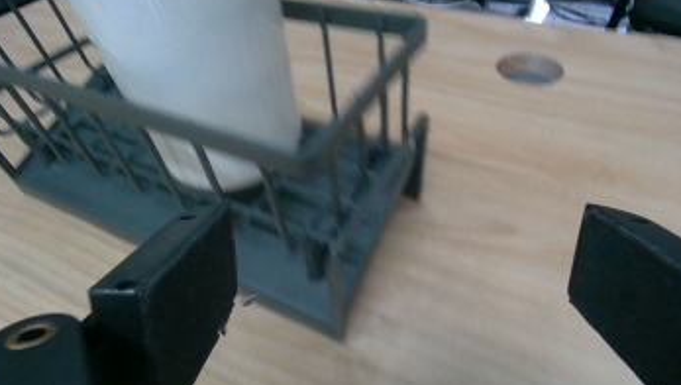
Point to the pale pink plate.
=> I don't see a pale pink plate.
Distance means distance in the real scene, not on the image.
How distant is the spot at pixel (103, 240) from the spot at pixel (12, 171)?
=> 0.078 m
cup visible? True or false?
=> true
